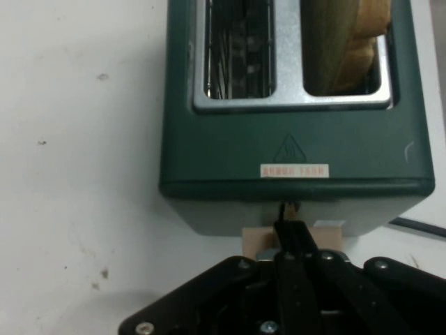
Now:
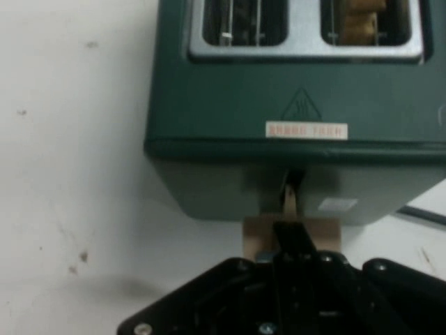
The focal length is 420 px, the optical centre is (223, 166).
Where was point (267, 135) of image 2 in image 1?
[261, 176]
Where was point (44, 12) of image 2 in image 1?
[58, 49]
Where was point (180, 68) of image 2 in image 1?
[186, 120]
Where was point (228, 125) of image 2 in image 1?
[228, 168]
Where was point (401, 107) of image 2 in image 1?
[373, 148]
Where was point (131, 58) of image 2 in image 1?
[139, 88]
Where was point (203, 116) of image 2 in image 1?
[207, 160]
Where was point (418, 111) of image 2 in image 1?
[388, 151]
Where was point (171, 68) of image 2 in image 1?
[178, 120]
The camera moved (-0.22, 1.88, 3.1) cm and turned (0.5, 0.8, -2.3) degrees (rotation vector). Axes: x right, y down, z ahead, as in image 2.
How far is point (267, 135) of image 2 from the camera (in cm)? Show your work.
Same point in image 1: (261, 176)
Lens distortion: small
Without the rotation = (261, 176) rotated by (-0.5, -0.8, 2.3) degrees = (255, 181)
Parallax in y = 181 - 135 = 46 px
Pixels from centre = 181 - 166 = 15 px
Depth = (focal length * move down - pixels from centre * move ahead) / parallax = (420 * 1.88 - 15 * 3.1) / 46 = (789.6 - 46.5) / 46 = 743.1 / 46 = 16.2 cm
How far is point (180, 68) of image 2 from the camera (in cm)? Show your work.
Same point in image 1: (186, 120)
Lens distortion: small
Without the rotation = (186, 120) rotated by (-0.5, -0.8, 2.3) degrees = (182, 122)
Parallax in y = 122 - 68 = 54 px
Pixels from centre = 122 - 166 = -44 px
Depth = (focal length * move down - pixels from centre * move ahead) / parallax = (420 * 1.88 - (-44) * 3.1) / 54 = (789.6 - (-136.4)) / 54 = 926 / 54 = 17.1 cm
